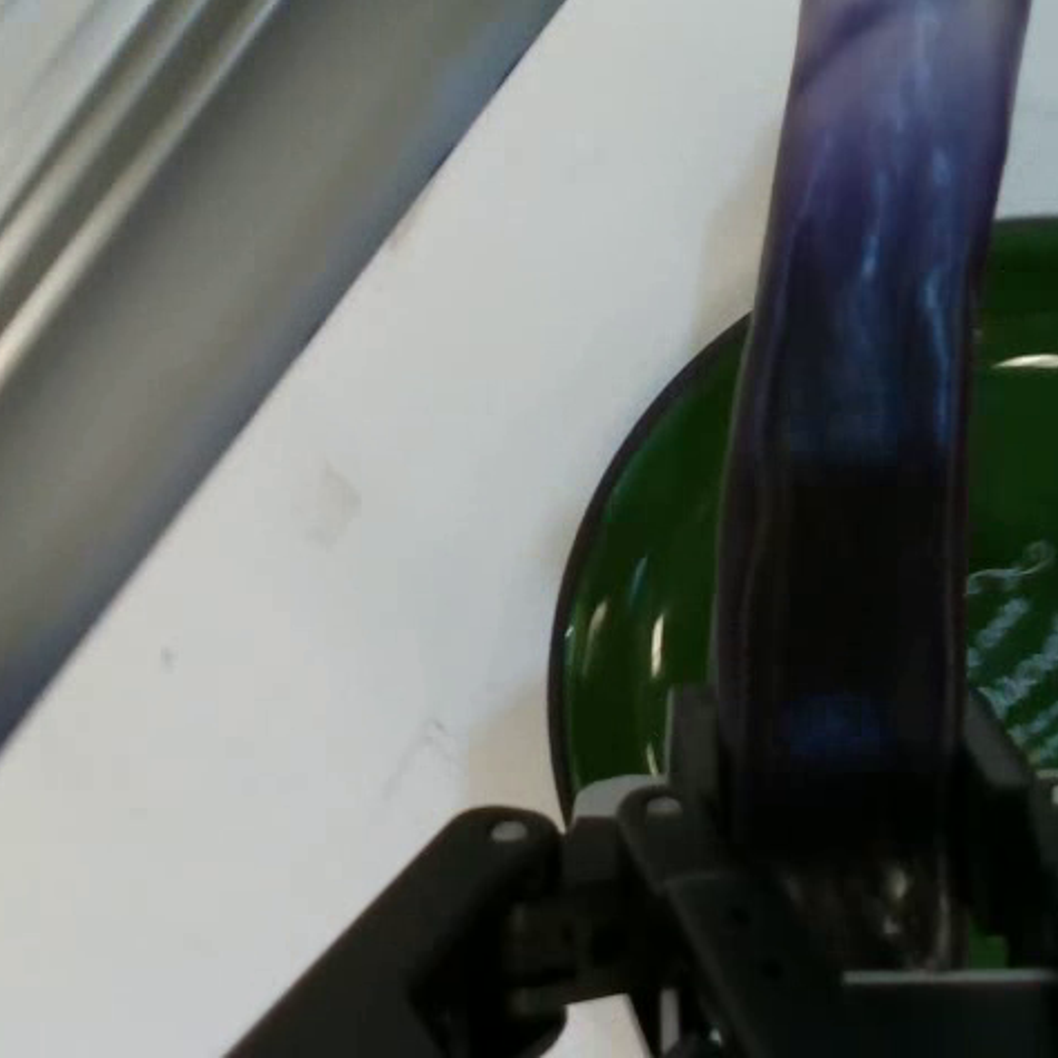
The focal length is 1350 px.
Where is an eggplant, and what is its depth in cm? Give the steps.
Pixel: (835, 646)
Edge pixels: (729, 461), (965, 478)
Apparent size = √((965 − 729)² + (478 − 461)²) = 237 px
True size ≈ 2.7 cm
Depth = focal length × true size / apparent size = 1350 × 2.7 / 237 = 15.4 cm
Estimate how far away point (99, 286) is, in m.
0.431
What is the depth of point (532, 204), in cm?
39.0
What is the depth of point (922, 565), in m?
0.157
